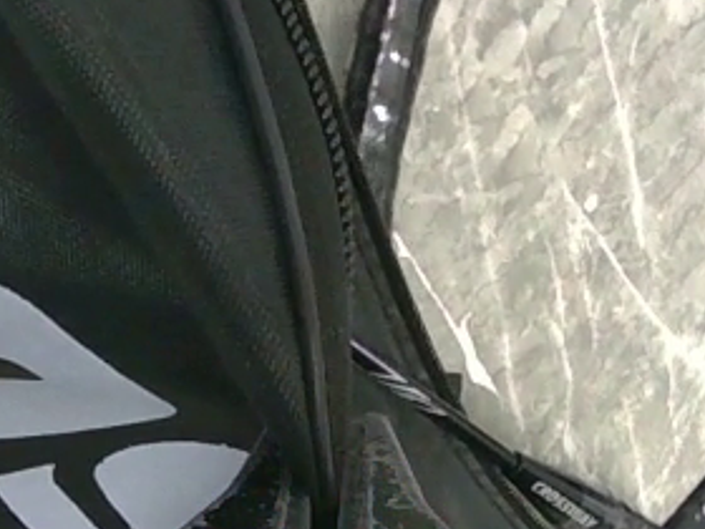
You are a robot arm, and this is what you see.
**Question:** Which sits further from the lens, the point at (653,170) or the point at (248,233)?
**Answer:** point at (653,170)

**Question:** Estimate the distance that separates the point at (348,467) and the point at (653,170). Use centimeters.
**Answer:** 37.5

**Question:** nearer the camera? the point at (426,442) or the point at (348,467)
**Answer:** point at (348,467)

**Question:** Which is the more faraway one, the point at (703,311) or the point at (431,71)?
**Answer:** point at (703,311)

**Question:** How far is the point at (703,311) away from the point at (582,358), in centimeters?
**Answer:** 7.2

**Question:** What is the distance between the camera and the point at (582,358), in centimeters?
**Answer:** 44.2

**Question:** How far is the point at (431,71) to the point at (426,442), in centimeters?
**Answer:** 13.8

